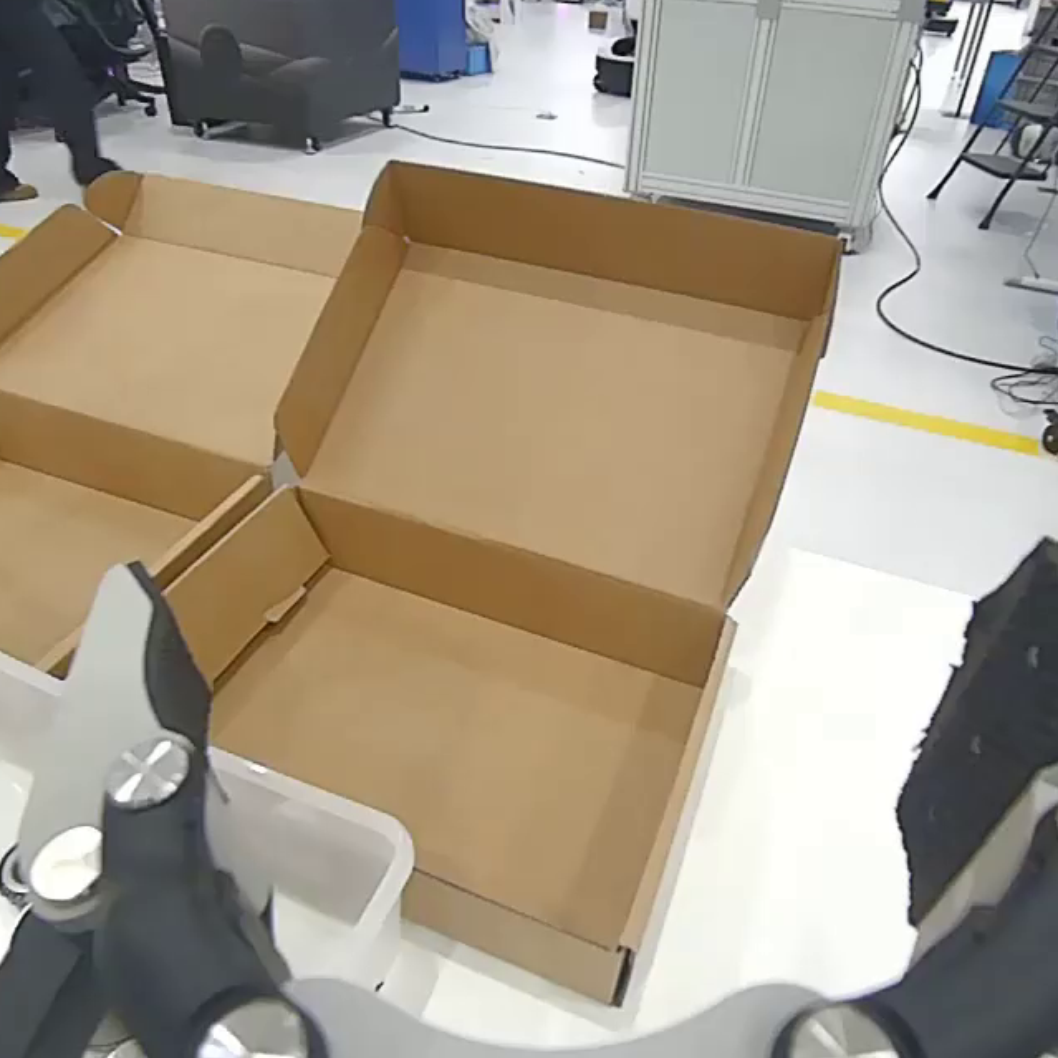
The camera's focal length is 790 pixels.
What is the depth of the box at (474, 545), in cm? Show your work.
True size: about 30.7 cm
Edge pixels: (292, 490), (729, 623)
Size in the image = sqrt((729 - 292)^2 + (623 - 490)^2) = 457 px
Distance = focal length * true size / size in the image = 790 * 30.7 / 457 = 53.1 cm
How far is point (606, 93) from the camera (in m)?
3.846
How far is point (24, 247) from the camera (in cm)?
64.6
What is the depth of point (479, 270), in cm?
56.7
